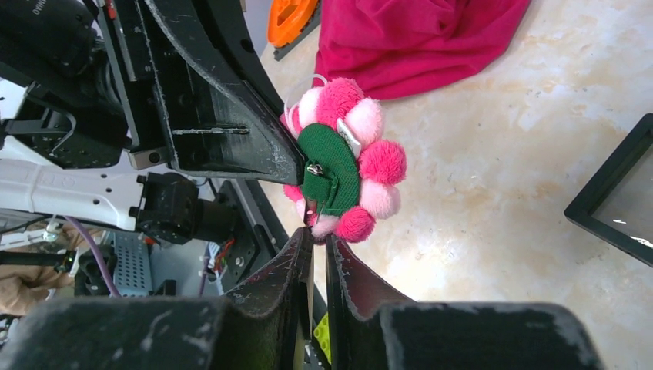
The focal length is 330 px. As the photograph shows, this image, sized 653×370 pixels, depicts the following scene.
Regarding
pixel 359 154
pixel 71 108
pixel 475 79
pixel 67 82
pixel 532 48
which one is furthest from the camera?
pixel 475 79

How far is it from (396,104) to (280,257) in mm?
281

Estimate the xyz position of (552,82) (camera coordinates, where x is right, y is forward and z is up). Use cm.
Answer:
(16.3, 23.7, 7.5)

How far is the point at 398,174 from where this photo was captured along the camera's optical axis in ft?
0.382

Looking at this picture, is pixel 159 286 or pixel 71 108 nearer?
pixel 71 108

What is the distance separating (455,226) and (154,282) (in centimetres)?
73.2

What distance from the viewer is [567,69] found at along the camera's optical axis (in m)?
0.232

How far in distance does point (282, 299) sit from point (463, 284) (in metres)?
0.214

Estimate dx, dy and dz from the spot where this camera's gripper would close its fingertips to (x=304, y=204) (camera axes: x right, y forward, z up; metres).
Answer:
(-0.006, 0.001, 0.013)

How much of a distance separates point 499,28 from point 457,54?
0.035m

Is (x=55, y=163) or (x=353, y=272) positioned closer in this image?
(x=353, y=272)

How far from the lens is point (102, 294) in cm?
71.5

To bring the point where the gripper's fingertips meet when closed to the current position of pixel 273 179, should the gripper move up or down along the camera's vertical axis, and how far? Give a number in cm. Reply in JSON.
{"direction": "up", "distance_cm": 2.4}

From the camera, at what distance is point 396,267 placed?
0.968 feet

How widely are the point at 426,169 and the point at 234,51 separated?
197 mm

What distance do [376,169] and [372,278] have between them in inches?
1.69

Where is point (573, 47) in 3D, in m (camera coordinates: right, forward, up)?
(0.175, 0.233, 0.099)

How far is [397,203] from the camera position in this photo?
0.401ft

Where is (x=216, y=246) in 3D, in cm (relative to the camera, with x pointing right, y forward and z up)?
(-18.6, 56.2, -10.0)

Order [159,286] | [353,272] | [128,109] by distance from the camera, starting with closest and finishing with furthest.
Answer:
[353,272] → [128,109] → [159,286]

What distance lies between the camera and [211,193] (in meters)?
0.642

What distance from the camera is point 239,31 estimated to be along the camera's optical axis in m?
0.173

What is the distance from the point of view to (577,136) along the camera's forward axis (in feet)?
0.711

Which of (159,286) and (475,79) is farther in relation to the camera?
(159,286)

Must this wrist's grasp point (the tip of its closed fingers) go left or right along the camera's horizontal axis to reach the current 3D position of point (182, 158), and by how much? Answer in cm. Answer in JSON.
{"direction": "left", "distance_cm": 7.3}

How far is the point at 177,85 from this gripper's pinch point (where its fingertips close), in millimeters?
104

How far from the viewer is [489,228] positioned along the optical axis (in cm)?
24.4
